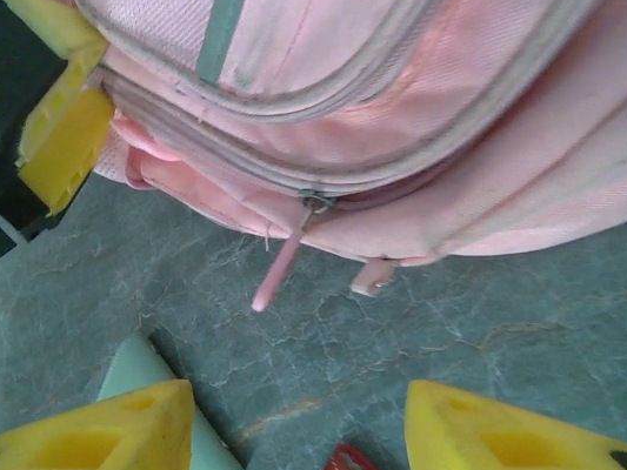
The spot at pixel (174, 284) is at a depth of 27 centimeters.
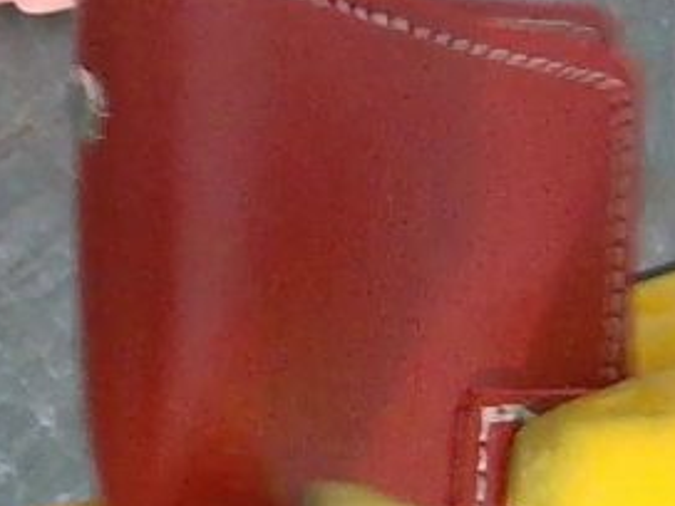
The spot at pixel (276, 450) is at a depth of 9 centimeters.
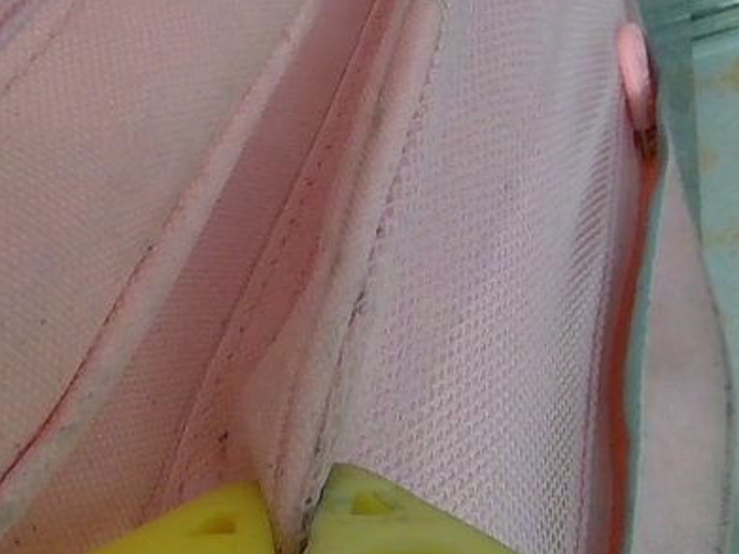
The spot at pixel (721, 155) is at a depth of 68 centimeters.
